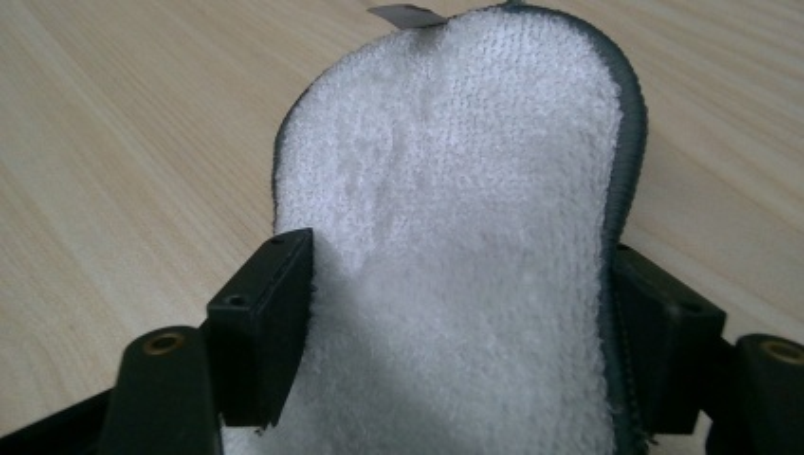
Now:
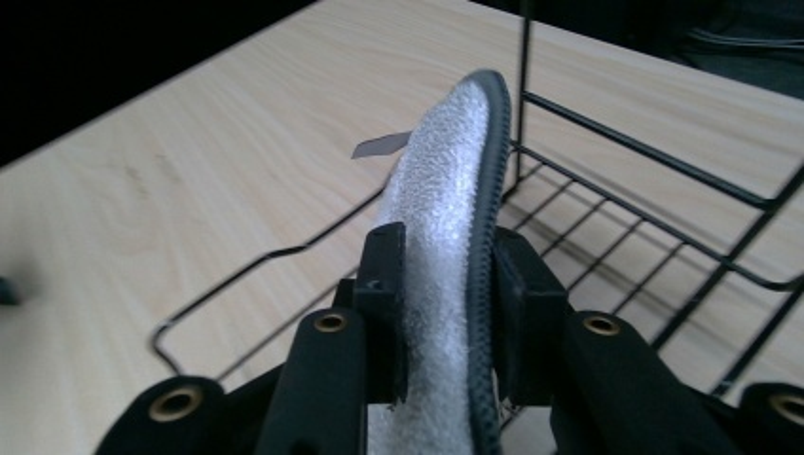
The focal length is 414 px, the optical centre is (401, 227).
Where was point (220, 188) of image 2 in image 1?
out of view
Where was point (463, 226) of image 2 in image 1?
moved
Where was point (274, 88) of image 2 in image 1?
out of view
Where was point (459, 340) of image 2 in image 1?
moved
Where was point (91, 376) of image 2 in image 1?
out of view
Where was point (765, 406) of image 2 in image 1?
on the gripper
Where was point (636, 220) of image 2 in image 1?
out of view
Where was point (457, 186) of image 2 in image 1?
moved
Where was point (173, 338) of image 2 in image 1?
out of view
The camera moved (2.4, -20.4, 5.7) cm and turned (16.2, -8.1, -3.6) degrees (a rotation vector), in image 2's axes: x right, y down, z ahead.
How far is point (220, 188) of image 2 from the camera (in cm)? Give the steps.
Match in image 1: out of view, so can't triangulate
Depth by eye ≈ 29.5 cm
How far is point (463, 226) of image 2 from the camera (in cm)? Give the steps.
Match in image 1: it moved, so can't triangulate
Depth by eye ≈ 8.9 cm
